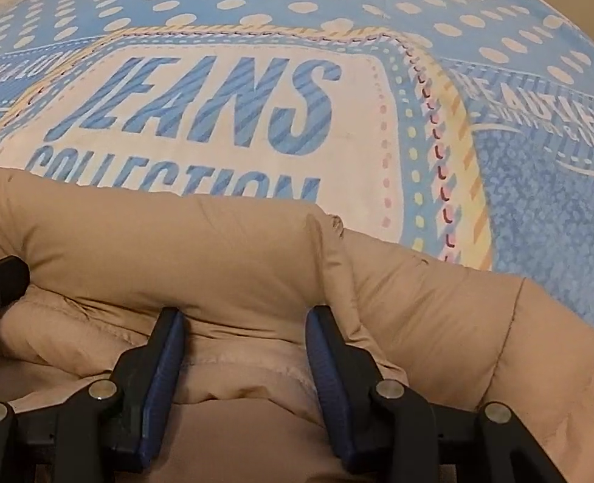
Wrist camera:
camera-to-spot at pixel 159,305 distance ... 11.1 cm.
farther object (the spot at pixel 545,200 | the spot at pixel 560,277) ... The spot at pixel 545,200.
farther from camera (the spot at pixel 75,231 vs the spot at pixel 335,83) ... The spot at pixel 335,83.
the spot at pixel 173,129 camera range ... 19.1 cm.
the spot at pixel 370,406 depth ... 7.4 cm.
